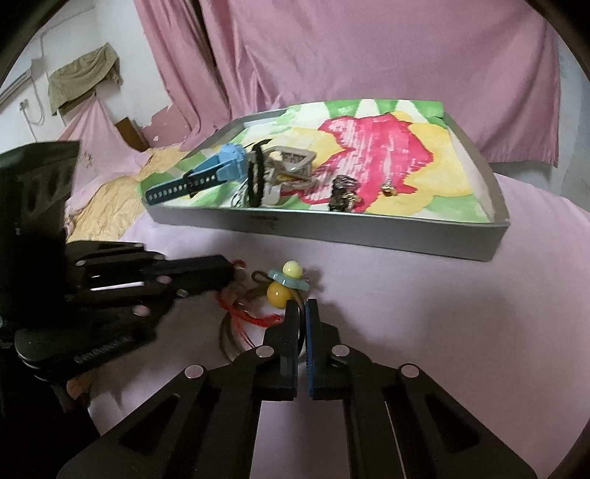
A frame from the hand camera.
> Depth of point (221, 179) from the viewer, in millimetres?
I'd estimate 206 millimetres.
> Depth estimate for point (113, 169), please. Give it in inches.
It's about 58.8 inches away.
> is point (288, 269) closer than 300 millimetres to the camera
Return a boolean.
true
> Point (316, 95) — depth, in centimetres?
About 75.6 centimetres.
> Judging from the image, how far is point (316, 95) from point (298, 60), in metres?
About 0.176 metres apart.
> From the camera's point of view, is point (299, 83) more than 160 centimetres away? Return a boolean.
false
